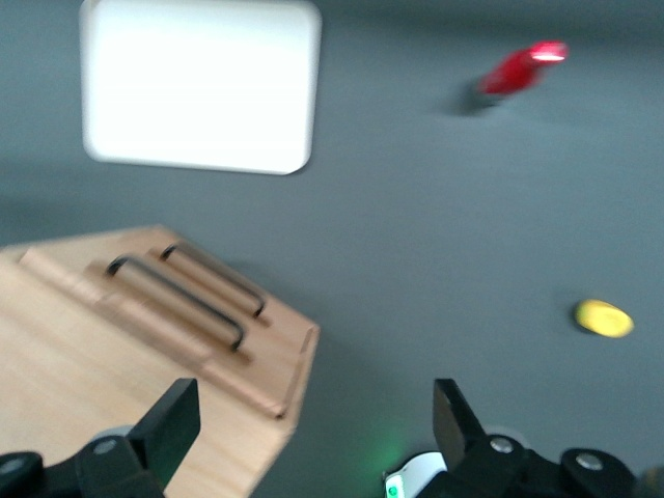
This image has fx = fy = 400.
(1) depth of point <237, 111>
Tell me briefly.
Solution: The distance from the camera to point <237, 111> is 67.0cm.
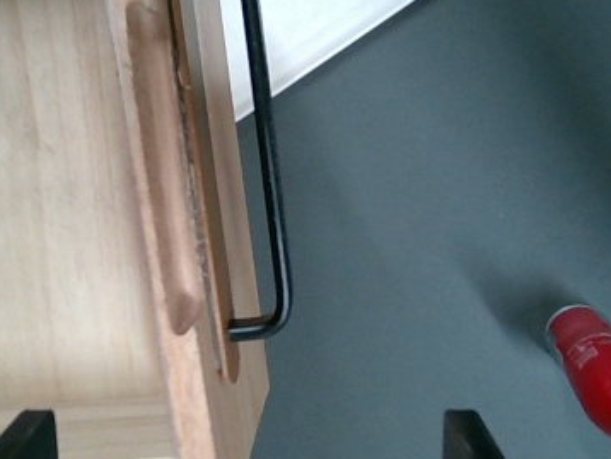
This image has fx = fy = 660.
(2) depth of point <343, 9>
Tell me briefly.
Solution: The distance from the camera to point <343, 9> is 51.0cm.
